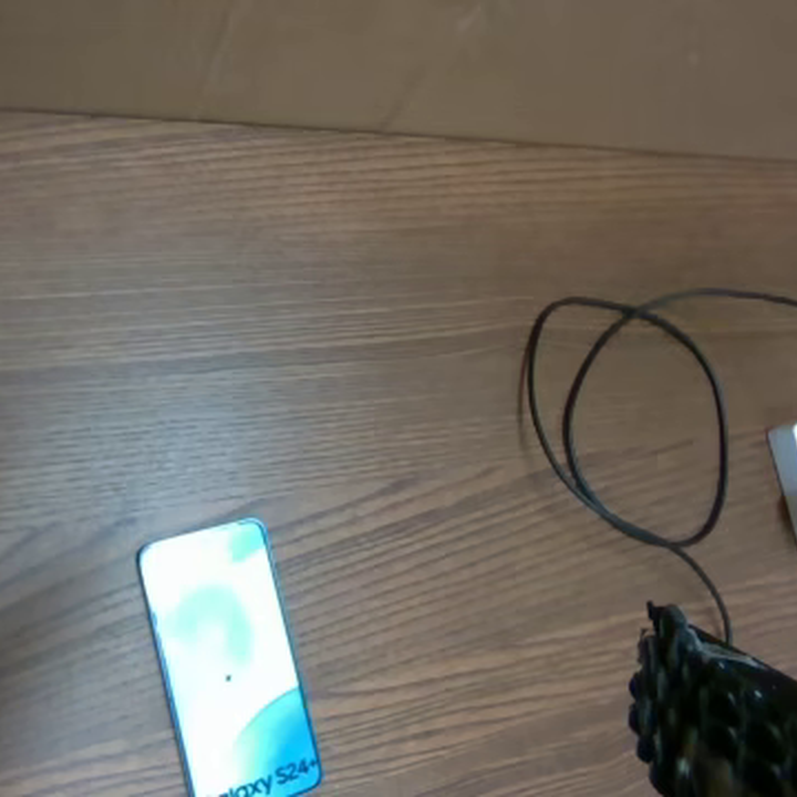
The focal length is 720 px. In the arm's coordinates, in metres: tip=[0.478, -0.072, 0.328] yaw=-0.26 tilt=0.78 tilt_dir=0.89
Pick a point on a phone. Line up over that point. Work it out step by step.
Phone: pixel (233, 663)
Where the gripper would land: (76, 597)
Offset right in the image ≈ 0.088 m
Offset up in the image ≈ -0.036 m
Image right, in the arm's axes = (cos(yaw), sin(yaw)) = (cos(-0.26), sin(-0.26)) = (0.966, -0.257)
Image up, in the arm's axes = (-sin(yaw), cos(yaw)) = (0.257, 0.966)
Move = offset right · image right + offset up · image up = 0.088 · (0.966, -0.257) + (-0.036) · (0.257, 0.966) = (0.076, -0.057) m
Goal = tip + move = (0.478, -0.072) + (0.076, -0.057) = (0.554, -0.129) m
Distance to move = √(0.076² + (-0.057)²) = 0.095 m
Lined up already (within 0.02 m)? 0.095 ≥ 0.02, so no
